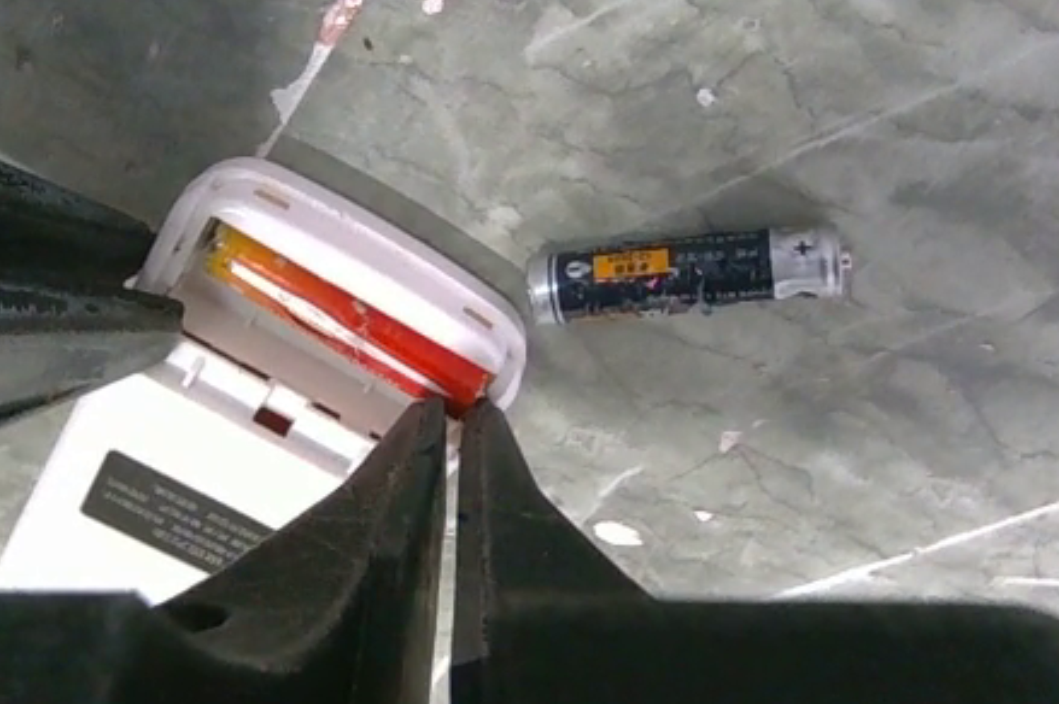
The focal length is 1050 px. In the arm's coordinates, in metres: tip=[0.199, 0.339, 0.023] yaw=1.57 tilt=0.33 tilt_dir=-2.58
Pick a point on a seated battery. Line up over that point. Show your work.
Seated battery: pixel (331, 317)
Spot straight below the gripper: (462, 387)
Gap right in the picture ≈ -0.019 m
Gap up in the picture ≈ 0.011 m
Picture right, in the arm's axes = (cos(yaw), sin(yaw)) = (cos(1.57), sin(1.57)) = (0.001, 1.000)
Picture up, in the arm's axes = (-sin(yaw), cos(yaw)) = (-1.000, 0.001)
Move = gap right × picture right + gap up × picture up = -0.019 × (0.001, 1.000) + 0.011 × (-1.000, 0.001) = (-0.011, -0.019) m
New position = tip + move = (0.199, 0.339) + (-0.011, -0.019) = (0.188, 0.320) m
Distance to move = √((-0.011)² + (-0.019)²) = 0.022 m
Already lined up (within 0.02 m)? 0.022 ≥ 0.02, so no
